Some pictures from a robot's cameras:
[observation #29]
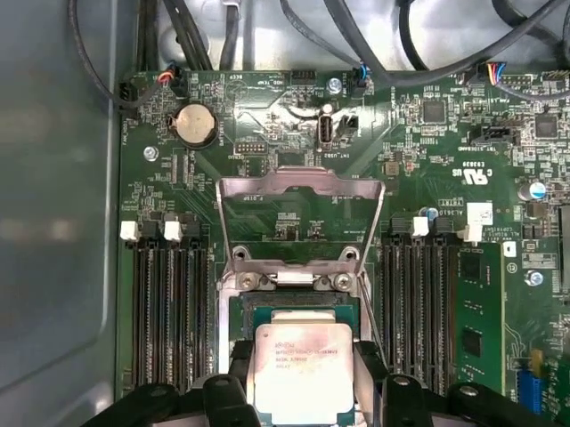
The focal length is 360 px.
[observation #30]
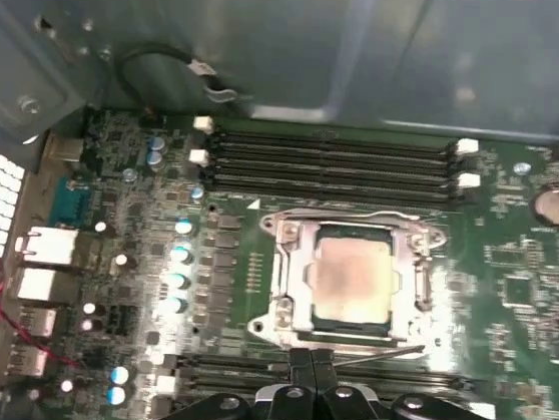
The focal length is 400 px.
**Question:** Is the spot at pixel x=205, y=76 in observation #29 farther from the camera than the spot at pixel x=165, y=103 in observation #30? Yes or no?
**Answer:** No

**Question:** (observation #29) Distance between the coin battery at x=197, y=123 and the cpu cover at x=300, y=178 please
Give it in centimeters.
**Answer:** 8.1

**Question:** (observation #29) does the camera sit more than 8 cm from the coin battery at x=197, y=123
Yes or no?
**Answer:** Yes

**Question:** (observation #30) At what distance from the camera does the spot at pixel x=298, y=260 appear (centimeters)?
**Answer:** 21.0

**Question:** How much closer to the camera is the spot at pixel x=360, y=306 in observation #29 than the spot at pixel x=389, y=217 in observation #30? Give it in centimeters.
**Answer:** 4.5

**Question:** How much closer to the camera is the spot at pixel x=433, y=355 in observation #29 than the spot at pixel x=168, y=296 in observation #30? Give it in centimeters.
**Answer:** 3.6

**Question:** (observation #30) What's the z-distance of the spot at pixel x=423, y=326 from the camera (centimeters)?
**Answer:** 20.2

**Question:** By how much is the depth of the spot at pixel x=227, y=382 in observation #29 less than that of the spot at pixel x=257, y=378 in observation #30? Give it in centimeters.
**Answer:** 8.8

